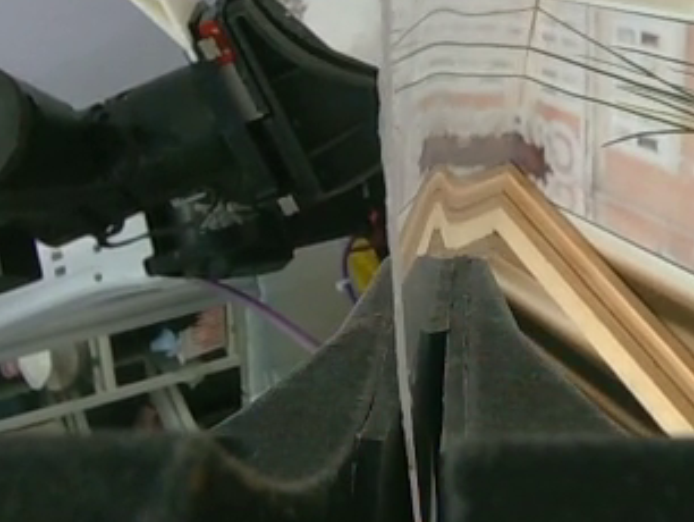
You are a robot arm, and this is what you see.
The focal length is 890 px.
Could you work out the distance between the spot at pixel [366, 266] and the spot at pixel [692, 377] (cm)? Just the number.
35.3
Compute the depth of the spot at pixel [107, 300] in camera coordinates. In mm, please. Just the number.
589
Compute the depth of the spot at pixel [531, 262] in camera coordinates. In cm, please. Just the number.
41.2
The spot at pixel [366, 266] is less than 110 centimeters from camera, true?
yes
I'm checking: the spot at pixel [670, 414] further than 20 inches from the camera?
no
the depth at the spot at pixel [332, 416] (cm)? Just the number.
8.3
